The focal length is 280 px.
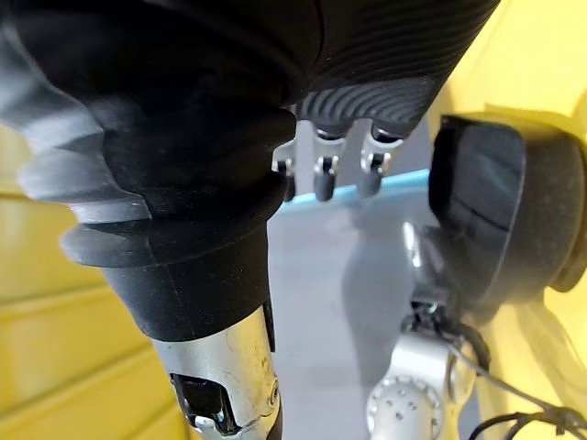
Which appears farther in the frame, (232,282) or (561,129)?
(561,129)

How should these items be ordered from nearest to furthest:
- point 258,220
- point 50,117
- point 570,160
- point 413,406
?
point 50,117
point 258,220
point 570,160
point 413,406

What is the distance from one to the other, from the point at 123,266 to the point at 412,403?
29.5cm

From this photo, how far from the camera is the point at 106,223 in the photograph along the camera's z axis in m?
0.07

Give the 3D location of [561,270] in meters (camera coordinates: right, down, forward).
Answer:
(0.220, 0.032, 0.218)

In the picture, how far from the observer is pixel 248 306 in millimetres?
90

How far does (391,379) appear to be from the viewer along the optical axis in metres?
0.28

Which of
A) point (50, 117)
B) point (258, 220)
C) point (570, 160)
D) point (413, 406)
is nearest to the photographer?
point (50, 117)

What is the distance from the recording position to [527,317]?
0.26 m

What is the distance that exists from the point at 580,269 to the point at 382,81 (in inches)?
9.47

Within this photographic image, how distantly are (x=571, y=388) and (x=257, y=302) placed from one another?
294 millimetres

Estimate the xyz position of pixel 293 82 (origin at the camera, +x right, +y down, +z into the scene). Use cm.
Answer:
(0.2, -3.5, 6.5)

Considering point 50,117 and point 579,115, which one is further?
point 579,115

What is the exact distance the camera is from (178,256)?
0.07 m

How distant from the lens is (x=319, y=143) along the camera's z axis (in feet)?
0.52

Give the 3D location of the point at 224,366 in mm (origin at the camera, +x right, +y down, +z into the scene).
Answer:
(-21, 46, 94)

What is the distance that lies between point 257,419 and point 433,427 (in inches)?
9.26

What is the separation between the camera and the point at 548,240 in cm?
20.1

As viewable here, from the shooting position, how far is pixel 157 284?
0.250 ft

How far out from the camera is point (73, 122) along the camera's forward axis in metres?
0.05

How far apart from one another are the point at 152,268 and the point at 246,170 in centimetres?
3.5

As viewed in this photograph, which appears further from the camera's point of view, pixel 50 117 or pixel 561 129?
pixel 561 129

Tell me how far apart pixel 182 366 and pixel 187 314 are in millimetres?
24
